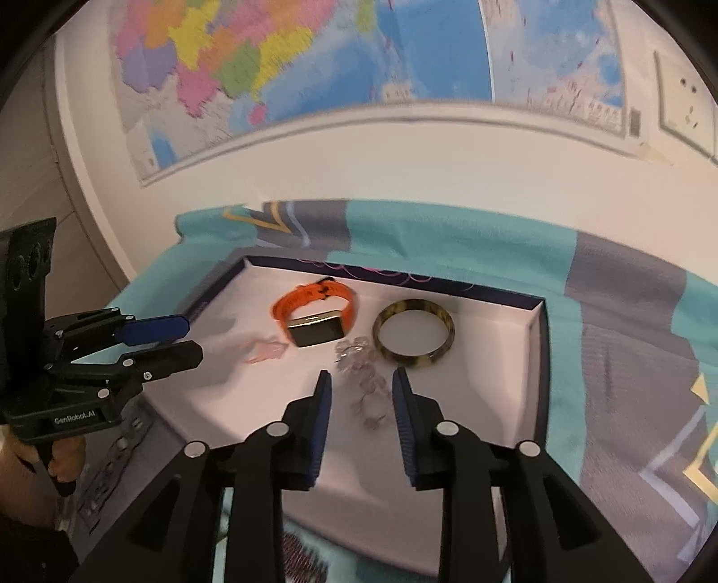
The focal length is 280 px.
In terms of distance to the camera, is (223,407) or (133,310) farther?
(133,310)

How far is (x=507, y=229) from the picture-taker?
0.769 feet

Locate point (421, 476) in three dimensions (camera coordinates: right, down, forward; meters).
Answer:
(0.017, 0.046, 0.065)

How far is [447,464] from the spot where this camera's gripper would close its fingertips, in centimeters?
6.7

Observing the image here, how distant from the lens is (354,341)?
0.686 ft

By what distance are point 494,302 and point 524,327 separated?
0.109 feet

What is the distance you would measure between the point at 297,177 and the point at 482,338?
29.2cm

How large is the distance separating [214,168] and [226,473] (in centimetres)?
46.6

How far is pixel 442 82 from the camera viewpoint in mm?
178

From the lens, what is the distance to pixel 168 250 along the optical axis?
45.7cm

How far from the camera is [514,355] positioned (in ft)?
0.576

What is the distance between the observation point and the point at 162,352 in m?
0.129

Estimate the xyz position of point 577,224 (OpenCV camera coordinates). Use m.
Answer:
(0.218, -0.086, 0.203)

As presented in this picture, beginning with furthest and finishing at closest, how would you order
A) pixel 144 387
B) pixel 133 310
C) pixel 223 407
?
pixel 133 310 > pixel 144 387 > pixel 223 407

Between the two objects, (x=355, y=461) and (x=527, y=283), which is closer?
(x=355, y=461)

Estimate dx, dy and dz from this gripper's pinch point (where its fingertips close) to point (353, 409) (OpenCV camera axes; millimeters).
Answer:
(-6, 28, 41)

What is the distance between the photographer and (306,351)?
21.2 cm

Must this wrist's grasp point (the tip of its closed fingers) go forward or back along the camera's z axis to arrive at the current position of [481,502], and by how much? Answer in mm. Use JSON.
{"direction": "back", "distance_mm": 82}

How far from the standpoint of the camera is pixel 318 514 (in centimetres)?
12.4

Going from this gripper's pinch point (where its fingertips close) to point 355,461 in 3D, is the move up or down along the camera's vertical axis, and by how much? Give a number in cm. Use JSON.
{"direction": "down", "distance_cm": 5.3}

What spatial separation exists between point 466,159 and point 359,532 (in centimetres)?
30.6

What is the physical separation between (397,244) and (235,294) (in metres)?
0.189

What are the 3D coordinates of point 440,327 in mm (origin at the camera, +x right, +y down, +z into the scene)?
(62, 14, 207)

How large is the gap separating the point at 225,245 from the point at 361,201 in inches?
9.67

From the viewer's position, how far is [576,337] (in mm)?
167

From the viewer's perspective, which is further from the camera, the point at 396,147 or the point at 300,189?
the point at 300,189

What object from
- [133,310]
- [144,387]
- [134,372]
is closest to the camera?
[134,372]
